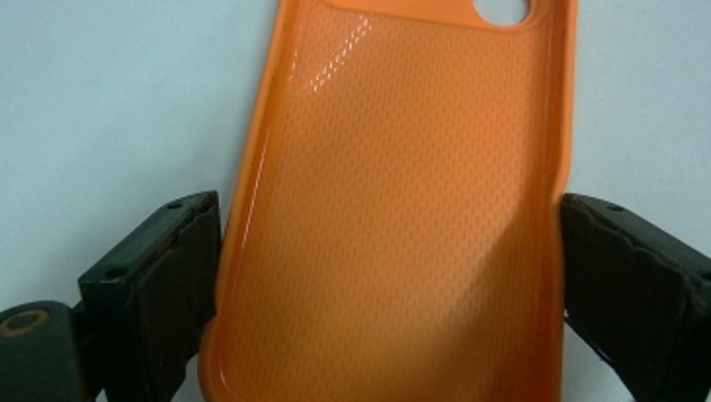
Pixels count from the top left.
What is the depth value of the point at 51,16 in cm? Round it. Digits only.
12
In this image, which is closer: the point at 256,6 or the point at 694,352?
point at 694,352
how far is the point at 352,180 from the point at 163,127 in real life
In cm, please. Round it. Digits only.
6
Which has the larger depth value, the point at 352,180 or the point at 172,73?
point at 172,73
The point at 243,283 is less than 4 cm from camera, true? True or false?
False
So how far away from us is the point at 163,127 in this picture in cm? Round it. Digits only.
11
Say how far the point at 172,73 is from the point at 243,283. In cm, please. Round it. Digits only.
6
